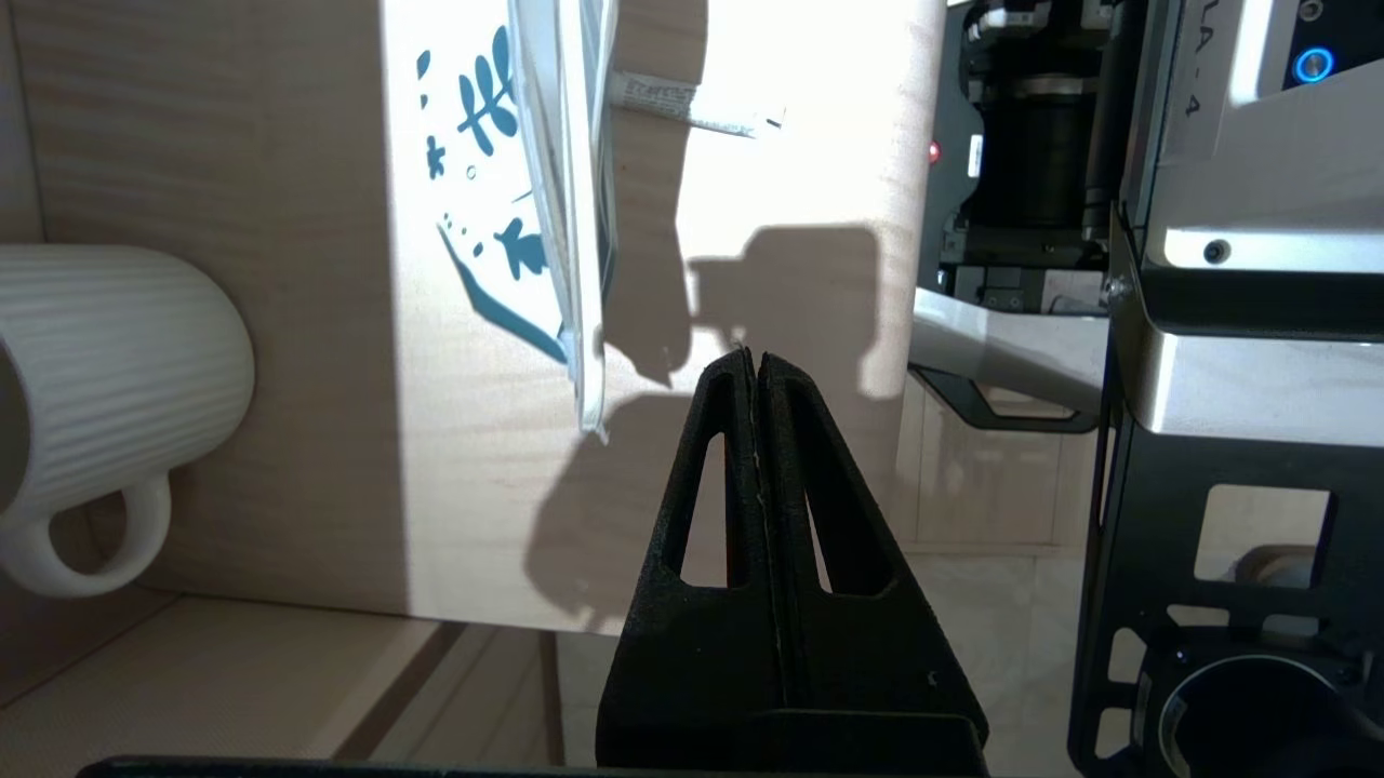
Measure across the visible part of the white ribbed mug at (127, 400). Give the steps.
Physical span: about 12.6 cm
Edges: (127, 247), (127, 582)
Span in pixels = 582 - 247 = 335 px
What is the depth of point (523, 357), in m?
0.28
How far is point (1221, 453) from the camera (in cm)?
35.3
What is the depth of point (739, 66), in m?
0.25
